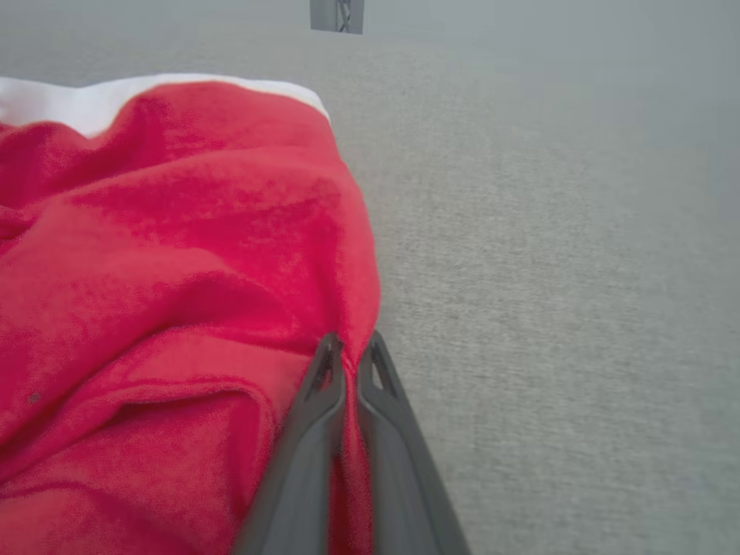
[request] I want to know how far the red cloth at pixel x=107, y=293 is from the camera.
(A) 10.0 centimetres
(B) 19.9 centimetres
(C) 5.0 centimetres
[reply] A
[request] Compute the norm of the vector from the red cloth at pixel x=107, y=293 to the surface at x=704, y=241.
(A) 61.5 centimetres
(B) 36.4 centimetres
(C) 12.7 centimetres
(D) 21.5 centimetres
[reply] D
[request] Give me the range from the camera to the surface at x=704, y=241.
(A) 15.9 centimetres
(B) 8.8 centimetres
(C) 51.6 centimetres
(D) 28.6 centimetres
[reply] A
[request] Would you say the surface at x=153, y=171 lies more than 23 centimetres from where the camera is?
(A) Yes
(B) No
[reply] B
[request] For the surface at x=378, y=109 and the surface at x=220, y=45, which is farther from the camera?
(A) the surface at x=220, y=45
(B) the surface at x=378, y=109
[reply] A
